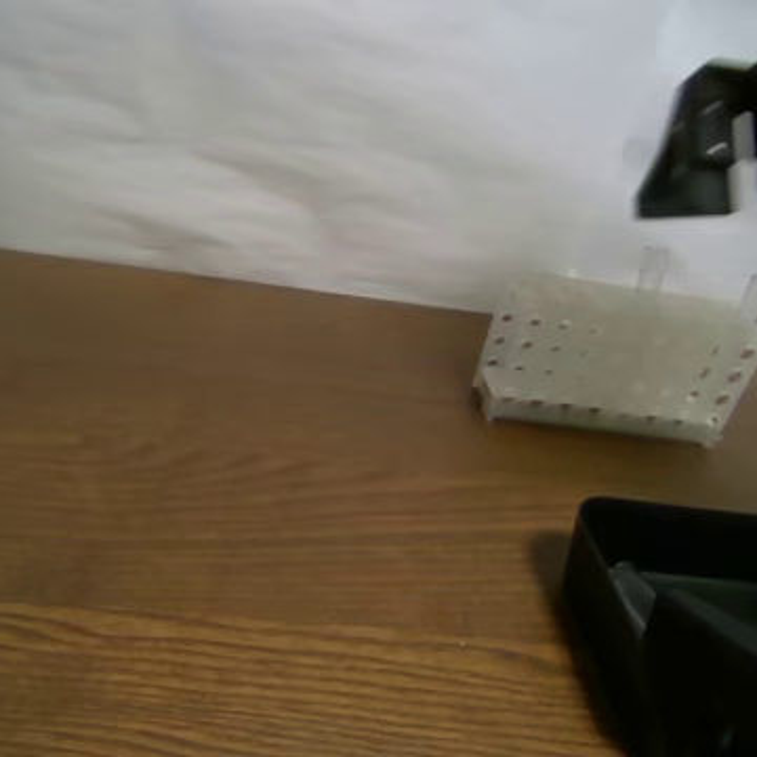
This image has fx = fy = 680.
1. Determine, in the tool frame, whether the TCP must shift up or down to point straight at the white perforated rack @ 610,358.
Down.
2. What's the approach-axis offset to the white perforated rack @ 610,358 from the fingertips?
~36.1 cm.
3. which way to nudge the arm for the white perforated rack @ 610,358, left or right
Right.
